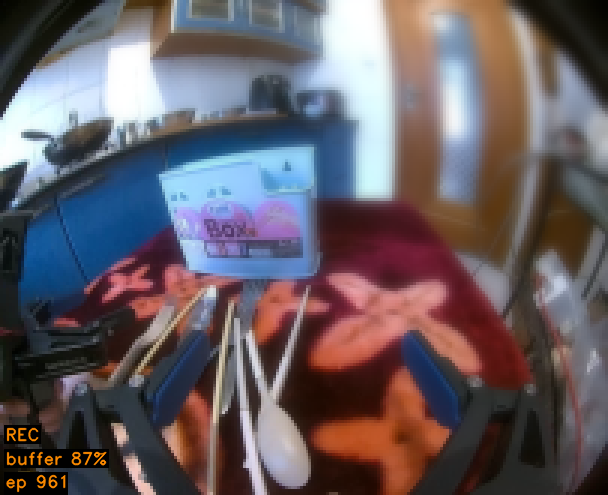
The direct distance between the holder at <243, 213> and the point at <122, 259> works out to 12 inches.
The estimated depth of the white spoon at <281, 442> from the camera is 4 inches.
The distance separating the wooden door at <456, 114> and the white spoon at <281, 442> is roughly 61 inches.
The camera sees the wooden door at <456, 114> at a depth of 37 inches.
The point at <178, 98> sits 35 inches from the camera.
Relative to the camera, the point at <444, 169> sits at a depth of 46 inches.
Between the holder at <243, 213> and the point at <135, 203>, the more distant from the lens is the point at <135, 203>.
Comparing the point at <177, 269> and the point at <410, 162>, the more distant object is the point at <410, 162>.
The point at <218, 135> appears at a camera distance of 28 inches.
